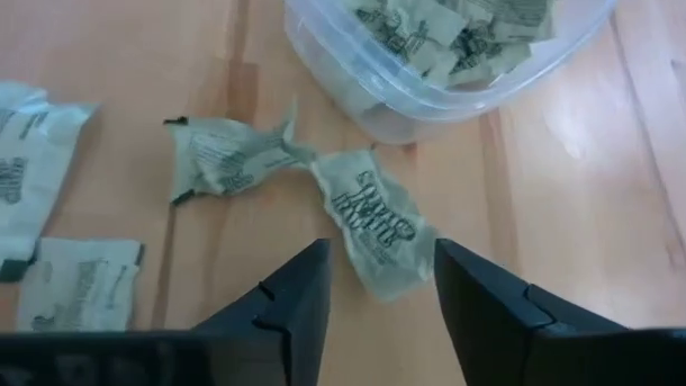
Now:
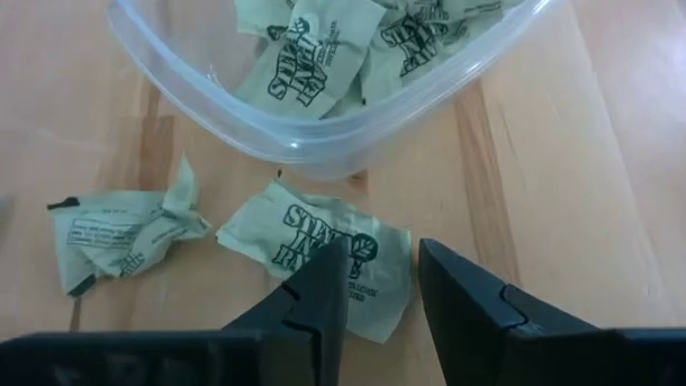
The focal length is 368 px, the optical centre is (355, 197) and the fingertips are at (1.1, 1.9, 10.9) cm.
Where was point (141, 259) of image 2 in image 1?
[248, 180]
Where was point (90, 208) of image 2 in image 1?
[199, 130]
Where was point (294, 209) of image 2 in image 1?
[367, 175]
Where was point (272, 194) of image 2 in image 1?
[361, 157]
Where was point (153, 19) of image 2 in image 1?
out of view
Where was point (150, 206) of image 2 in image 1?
[256, 137]
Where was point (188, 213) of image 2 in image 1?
[301, 147]
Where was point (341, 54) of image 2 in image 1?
[425, 47]
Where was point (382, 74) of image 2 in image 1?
[442, 70]
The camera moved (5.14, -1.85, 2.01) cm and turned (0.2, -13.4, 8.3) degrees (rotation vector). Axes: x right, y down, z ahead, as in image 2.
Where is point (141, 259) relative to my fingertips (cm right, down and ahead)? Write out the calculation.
In image 1: (248, 180)
Lens distortion: small
With the camera's turn undone = (248, 180) rotated by (-0.2, 13.4, -8.3) degrees = (335, 191)
Disparity in x = 335 − 141 = 194 px
Pixels from centre = 335 − 355 = -20 px
Depth = (focal length × move right − pixels from centre × move ahead) / disparity = (368 × 5.14 − (-20) × 2.01) / 194 = (1891.52 − (-40.2)) / 194 = 1931.72 / 194 = 10.0 cm
Right of the camera = (x − centre x) × depth / focal length = (141 − 355) × 10.0 / 368 = -5.8 cm
Down from the camera = (y − centre y) × depth / focal length = (259 − 197) × 10.0 / 368 = 1.7 cm
From the fingertips = (right, down, depth) − fingertips = (-5.8, 1.7, 10.0) − (1.1, 1.9, 10.9) = (-6.9, -0.2, -0.9) cm
Would closing now pinch that exact spot? no
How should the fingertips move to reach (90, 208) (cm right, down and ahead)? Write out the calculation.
In image 1: (199, 130)
Lens distortion: small
With the camera's turn undone = (199, 130) rotated by (-0.2, 13.4, -8.3) degrees = (286, 152)
Disparity in x = 286 − 90 = 196 px
Pixels from centre = 286 − 355 = -69 px
Depth = (focal length × move right − pixels from centre × move ahead) / disparity = (368 × 5.14 − (-69) × 2.01) / 196 = (1891.52 − (-138.69)) / 196 = 2030.21 / 196 = 10.4 cm
Right of the camera = (x − centre x) × depth / focal length = (90 − 355) × 10.4 / 368 = -7.5 cm
Down from the camera = (y − centre y) × depth / focal length = (208 − 197) × 10.4 / 368 = 0.3 cm
From the fingertips = (right, down, depth) − fingertips = (-7.5, 0.3, 10.4) − (1.1, 1.9, 10.9) = (-8.6, -1.6, -0.5) cm
Would closing now pinch that exact spot? no
